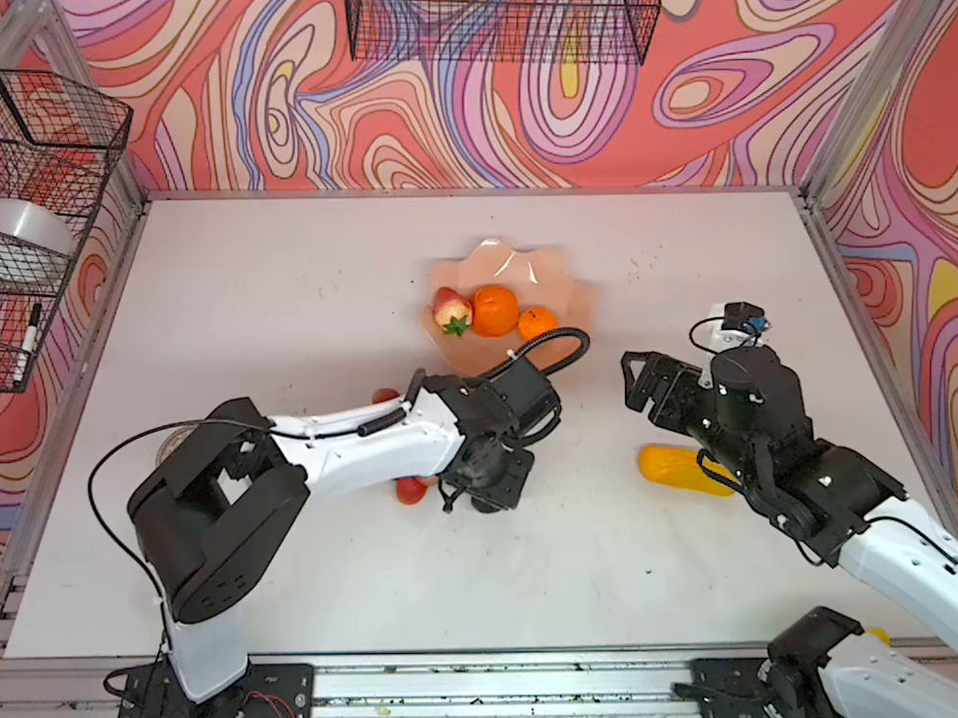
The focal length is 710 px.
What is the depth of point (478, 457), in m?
0.639
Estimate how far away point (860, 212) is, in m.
1.162
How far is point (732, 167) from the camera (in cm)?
125.9
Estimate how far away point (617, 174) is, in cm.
126.5
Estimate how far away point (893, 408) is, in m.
0.995
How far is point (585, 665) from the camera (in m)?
0.779
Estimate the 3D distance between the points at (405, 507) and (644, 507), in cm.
30.0
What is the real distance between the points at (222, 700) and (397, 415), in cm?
32.2
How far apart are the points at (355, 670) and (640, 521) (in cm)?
37.9
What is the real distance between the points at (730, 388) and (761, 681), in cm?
38.6
